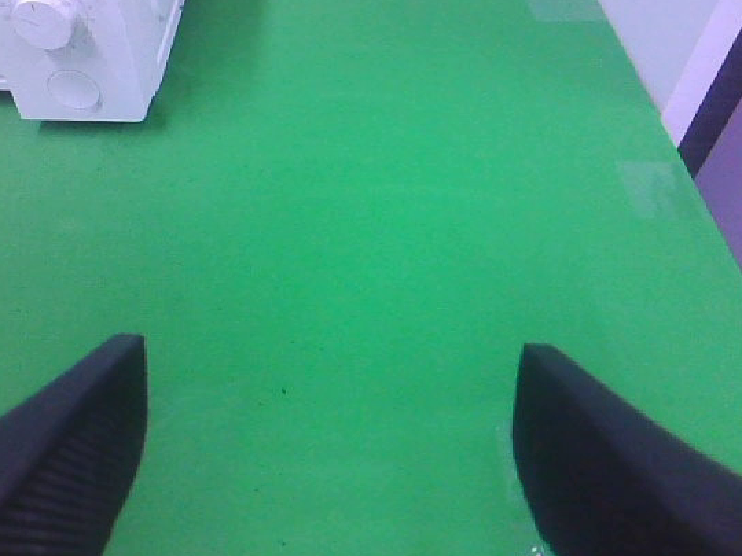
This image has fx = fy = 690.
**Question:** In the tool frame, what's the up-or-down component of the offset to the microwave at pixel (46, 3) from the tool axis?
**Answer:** 1.5 inches up

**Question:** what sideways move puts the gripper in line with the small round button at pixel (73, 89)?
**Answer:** 7.1 inches to the left

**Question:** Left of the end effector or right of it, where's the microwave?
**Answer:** left

